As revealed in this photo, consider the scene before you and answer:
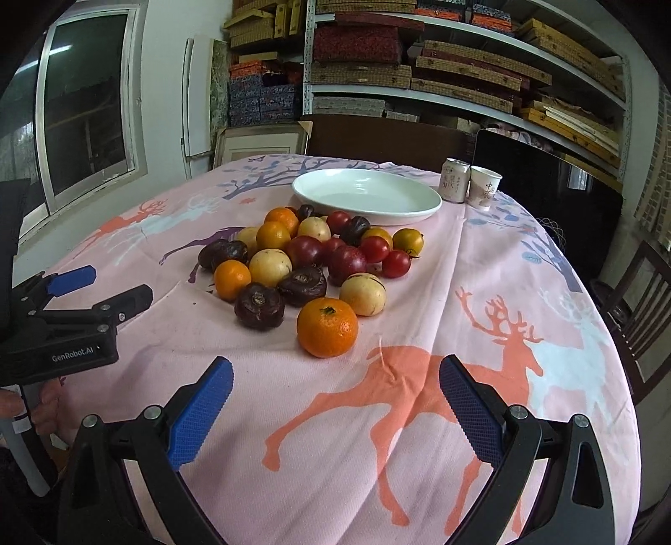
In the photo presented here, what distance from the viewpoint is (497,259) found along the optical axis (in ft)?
0.99

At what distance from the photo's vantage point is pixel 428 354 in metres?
0.19

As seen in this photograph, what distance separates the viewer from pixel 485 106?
0.89 meters

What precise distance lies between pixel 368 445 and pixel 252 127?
5.378 feet

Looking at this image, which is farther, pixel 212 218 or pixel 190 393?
pixel 212 218

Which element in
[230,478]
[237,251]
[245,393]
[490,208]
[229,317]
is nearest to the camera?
[230,478]

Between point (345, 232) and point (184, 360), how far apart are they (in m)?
0.21

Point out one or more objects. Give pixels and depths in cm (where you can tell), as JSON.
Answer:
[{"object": "can", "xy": [455, 180], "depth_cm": 46.9}, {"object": "dark chair", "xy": [642, 310]}, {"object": "paper cup", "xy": [485, 187], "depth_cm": 44.3}, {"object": "empty white plate", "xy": [367, 196], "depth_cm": 46.5}]

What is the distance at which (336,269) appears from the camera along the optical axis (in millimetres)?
244

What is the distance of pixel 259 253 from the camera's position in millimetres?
246

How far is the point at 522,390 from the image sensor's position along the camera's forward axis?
0.510ft

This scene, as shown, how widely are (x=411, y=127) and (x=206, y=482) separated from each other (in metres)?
1.41

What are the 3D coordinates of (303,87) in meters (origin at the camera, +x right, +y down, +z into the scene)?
(-0.184, -1.097, 1.115)

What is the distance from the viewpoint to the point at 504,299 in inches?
9.66

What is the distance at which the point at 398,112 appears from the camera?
1123mm

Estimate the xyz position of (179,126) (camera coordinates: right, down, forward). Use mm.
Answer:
(-938, -948, 1105)

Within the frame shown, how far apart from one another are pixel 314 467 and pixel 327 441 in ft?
0.06

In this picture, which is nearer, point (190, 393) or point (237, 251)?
point (190, 393)
